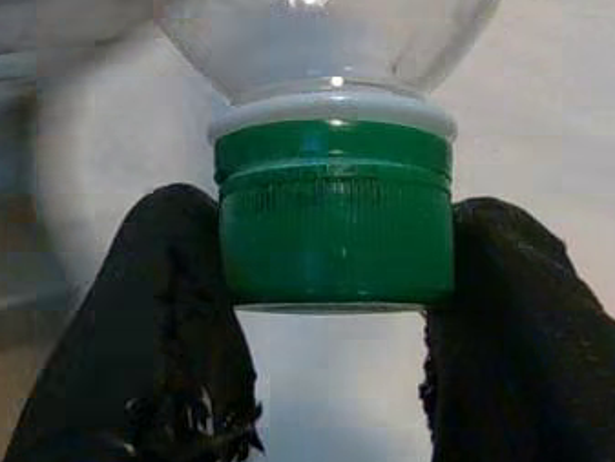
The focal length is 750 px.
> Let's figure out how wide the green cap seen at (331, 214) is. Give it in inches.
1.0 in
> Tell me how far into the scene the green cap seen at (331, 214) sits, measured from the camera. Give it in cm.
7.7 cm
